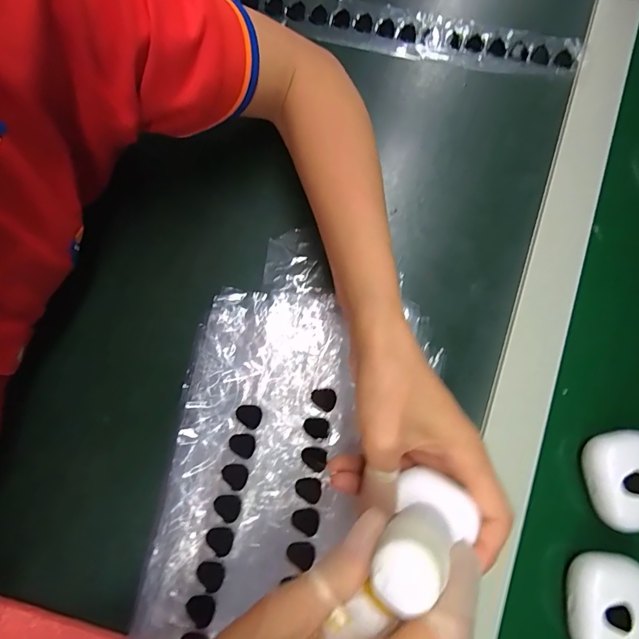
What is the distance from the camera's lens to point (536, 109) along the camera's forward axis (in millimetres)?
336

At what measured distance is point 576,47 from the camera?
360 mm

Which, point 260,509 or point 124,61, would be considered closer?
point 124,61

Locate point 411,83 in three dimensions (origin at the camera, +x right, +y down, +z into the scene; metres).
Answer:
(0.078, -0.200, 0.351)

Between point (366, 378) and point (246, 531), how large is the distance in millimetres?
135

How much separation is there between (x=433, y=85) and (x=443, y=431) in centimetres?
29.6

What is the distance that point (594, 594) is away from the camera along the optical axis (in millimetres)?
253

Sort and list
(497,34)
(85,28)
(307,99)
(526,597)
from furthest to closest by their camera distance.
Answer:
(497,34), (526,597), (307,99), (85,28)

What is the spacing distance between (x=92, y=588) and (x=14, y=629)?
0.140ft

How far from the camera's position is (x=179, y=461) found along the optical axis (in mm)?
272

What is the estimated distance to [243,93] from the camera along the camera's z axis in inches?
9.87

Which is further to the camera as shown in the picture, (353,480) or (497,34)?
(497,34)

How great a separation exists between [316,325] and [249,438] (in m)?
0.088

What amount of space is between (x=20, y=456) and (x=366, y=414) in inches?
9.20

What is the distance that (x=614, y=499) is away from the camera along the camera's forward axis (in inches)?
10.52

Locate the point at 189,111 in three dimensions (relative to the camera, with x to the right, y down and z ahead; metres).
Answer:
(-0.074, -0.118, 0.235)

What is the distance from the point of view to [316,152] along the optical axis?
0.258 m

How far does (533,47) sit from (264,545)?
0.445 m

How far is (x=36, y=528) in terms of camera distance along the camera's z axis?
0.877ft

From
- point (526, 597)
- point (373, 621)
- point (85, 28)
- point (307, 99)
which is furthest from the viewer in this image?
point (526, 597)

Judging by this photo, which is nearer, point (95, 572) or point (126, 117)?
point (126, 117)

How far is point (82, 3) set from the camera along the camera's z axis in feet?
0.564

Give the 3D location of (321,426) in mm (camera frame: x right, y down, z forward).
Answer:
(1, 71, 274)
